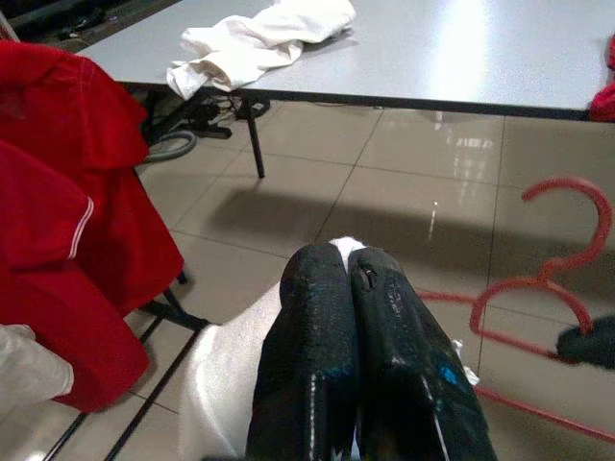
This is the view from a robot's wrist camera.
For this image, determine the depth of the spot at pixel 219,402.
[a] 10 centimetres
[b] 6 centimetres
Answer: a
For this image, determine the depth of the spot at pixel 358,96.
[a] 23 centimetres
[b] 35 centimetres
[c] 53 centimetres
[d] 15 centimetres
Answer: c
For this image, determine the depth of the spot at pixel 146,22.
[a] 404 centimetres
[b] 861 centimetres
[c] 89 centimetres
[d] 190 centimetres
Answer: c
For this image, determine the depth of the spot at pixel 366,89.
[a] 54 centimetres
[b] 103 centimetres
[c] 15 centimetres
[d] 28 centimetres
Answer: a
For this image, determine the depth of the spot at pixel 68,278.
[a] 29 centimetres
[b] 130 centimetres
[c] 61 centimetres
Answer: c
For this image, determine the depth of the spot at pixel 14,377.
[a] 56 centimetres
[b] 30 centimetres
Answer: a
